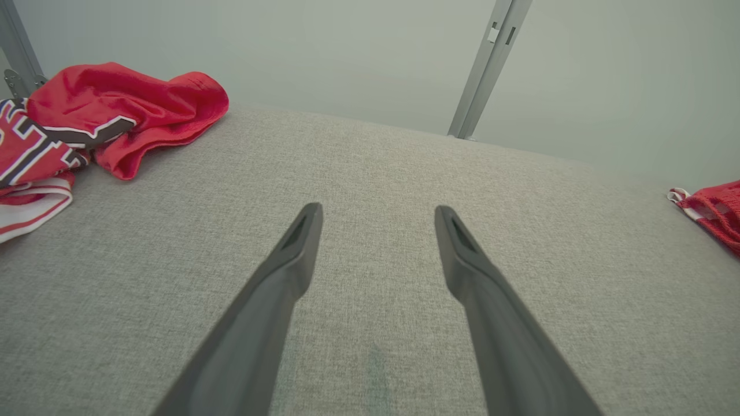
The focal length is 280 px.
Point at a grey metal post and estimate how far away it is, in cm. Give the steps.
Pixel: (485, 70)
Edges: (474, 61), (501, 72)
Size in the image = sqrt((501 - 474)**2 + (72 - 61)**2) = 29 px
True size ~ 6.3 cm
Depth = focal length * true size / size in the image = 280 * 6.3 / 29 = 60.8 cm
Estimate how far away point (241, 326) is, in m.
0.062
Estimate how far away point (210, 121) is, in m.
0.266
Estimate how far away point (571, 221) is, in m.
0.261
